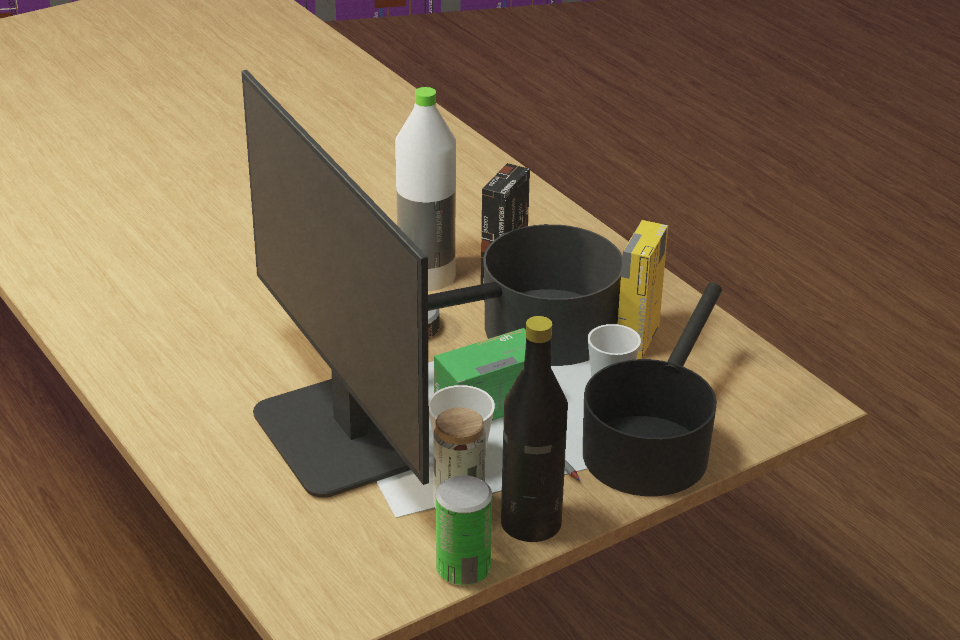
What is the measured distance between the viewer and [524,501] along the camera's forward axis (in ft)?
6.554

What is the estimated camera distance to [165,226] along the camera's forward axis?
103.74 inches

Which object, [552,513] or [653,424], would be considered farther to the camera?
[653,424]

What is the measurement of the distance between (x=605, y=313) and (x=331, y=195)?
51.8 centimetres

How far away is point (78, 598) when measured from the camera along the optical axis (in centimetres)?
283.1

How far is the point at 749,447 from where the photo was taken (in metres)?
2.191

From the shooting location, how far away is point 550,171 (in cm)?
407.8

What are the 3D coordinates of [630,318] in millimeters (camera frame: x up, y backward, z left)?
(2, -2322, -212)

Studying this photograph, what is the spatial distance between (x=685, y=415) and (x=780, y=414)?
14.3 cm

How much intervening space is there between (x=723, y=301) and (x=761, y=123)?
2.819ft

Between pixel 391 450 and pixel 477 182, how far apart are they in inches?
28.95

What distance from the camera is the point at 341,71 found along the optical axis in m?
3.102

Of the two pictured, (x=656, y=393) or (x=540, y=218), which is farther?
(x=540, y=218)

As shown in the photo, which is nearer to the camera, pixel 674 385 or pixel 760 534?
pixel 674 385

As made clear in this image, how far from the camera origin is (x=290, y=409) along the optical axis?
2.227 metres

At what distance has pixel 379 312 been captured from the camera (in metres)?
1.925

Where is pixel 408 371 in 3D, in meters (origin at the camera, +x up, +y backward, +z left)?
(-0.059, -1.892, 0.082)
